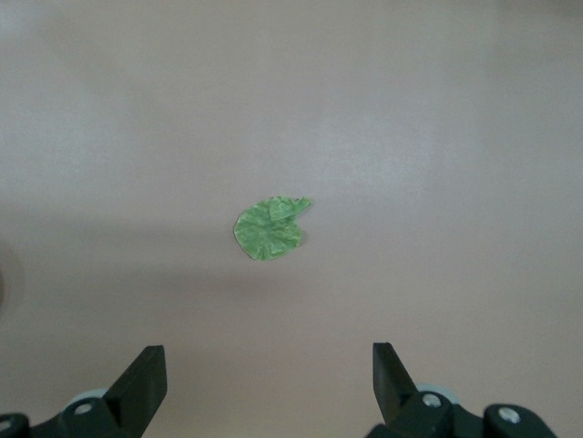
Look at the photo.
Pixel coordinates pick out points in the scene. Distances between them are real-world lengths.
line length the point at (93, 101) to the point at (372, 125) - 19.3 inches
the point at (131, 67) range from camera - 23.9 inches
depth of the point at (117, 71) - 24.0 inches
